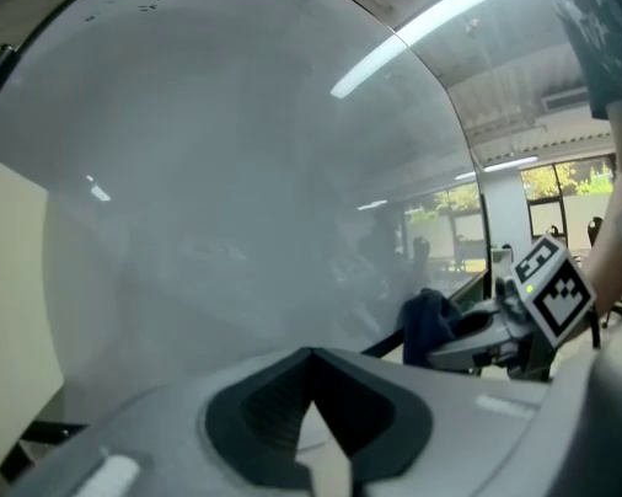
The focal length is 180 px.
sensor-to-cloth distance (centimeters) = 18.6
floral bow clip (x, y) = no floral bow clip in view
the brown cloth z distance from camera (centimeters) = no brown cloth in view
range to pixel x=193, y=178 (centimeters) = 11.9
